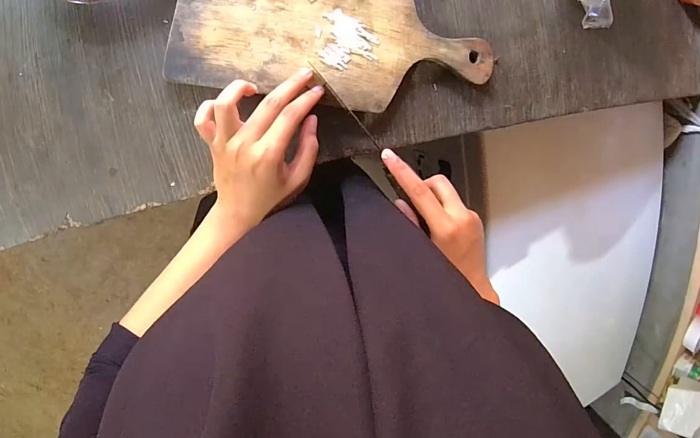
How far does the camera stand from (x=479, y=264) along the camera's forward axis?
33.8 cm

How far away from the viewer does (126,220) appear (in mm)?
1222

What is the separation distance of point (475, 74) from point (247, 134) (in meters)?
0.24

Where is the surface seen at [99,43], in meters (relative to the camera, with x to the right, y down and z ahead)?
(-0.234, -0.167, 0.275)

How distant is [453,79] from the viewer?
0.37 metres

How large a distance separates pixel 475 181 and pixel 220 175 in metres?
0.39

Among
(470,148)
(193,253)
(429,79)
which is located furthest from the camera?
(470,148)

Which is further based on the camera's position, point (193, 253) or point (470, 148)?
point (470, 148)

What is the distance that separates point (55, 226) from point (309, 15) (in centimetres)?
33.5

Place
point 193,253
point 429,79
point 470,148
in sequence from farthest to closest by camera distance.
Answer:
point 470,148 > point 429,79 > point 193,253

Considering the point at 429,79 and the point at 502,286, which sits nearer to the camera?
the point at 429,79

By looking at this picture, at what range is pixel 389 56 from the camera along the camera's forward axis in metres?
0.34

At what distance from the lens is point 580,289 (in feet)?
2.15

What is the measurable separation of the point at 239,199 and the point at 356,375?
0.657 ft

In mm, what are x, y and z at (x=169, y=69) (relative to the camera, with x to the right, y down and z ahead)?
(-157, -132, 290)

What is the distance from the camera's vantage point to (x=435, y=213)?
319 millimetres

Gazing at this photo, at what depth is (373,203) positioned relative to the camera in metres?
0.33

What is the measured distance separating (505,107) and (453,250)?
0.20 meters

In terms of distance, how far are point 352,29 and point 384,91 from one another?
0.07m

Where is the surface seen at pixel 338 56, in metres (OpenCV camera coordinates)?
(-0.008, -0.148, 0.326)

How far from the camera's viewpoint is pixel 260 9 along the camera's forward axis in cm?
29.5

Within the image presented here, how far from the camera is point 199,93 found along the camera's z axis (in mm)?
317

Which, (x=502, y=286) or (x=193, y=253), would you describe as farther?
(x=502, y=286)
